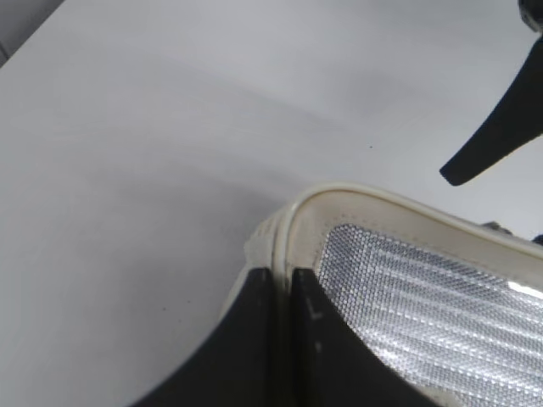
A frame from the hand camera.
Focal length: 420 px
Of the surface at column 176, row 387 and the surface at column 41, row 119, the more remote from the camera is the surface at column 41, row 119.
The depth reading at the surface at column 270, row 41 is 34.0 centimeters.
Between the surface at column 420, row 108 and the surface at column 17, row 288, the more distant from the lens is the surface at column 420, row 108.
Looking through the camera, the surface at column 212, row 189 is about 26.9 centimeters away.
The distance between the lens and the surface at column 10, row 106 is 28.0 centimeters.
